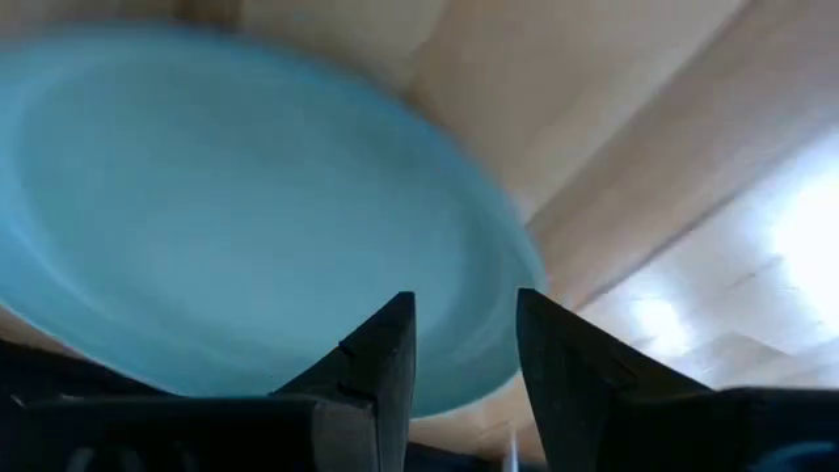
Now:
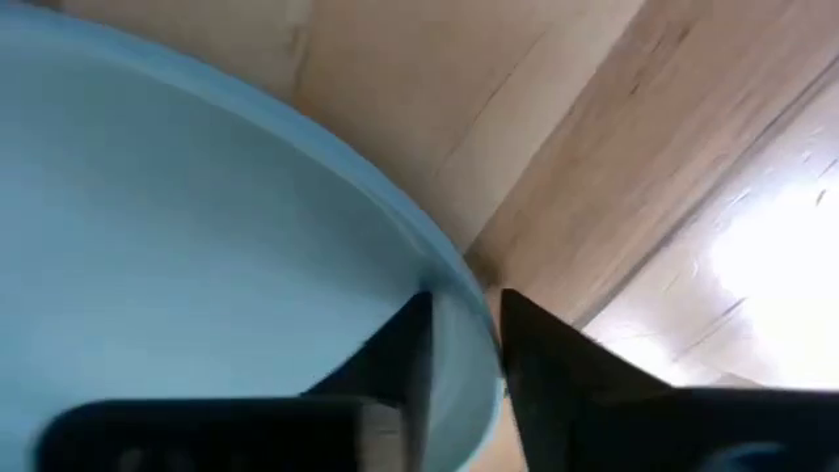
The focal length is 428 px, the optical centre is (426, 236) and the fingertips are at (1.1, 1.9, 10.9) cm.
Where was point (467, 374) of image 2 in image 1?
[506, 330]
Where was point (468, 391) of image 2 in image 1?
[504, 343]
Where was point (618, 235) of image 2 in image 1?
[648, 219]
